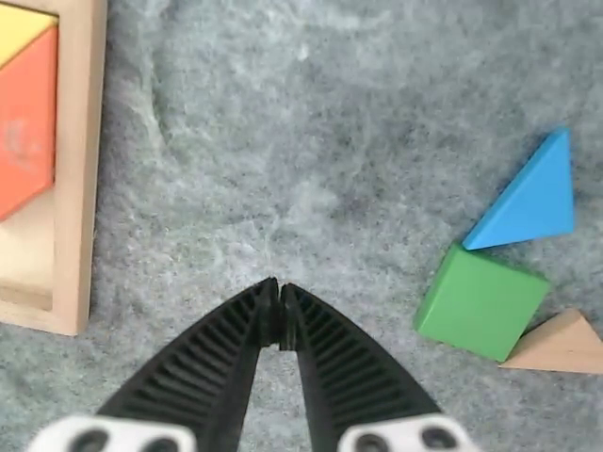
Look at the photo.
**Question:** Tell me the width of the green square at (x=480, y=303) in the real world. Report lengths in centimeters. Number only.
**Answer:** 3.7

